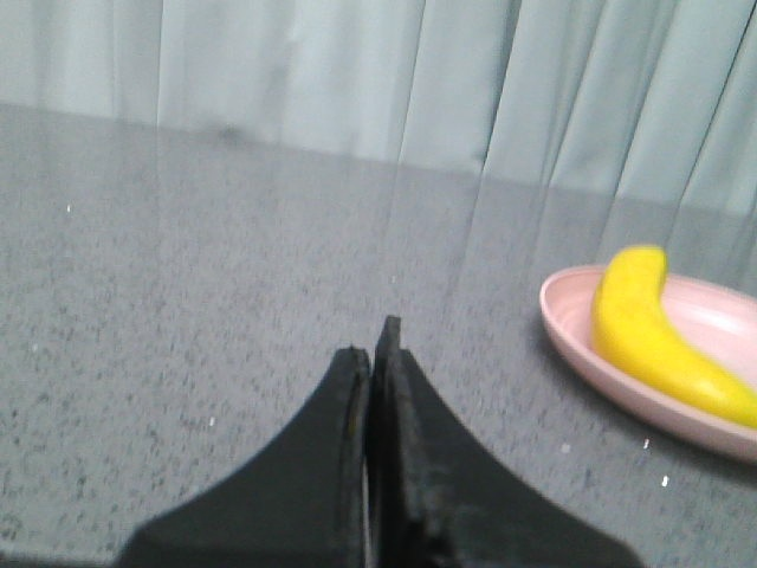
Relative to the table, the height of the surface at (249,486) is 0.113 m.
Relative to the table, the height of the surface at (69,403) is 0.000 m.
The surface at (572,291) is 0.023 m above the table.
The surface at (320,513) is 0.116 m above the table.
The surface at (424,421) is 0.110 m above the table.
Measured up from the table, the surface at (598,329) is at 0.028 m.
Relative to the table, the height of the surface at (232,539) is 0.118 m.
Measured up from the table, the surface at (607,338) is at 0.030 m.
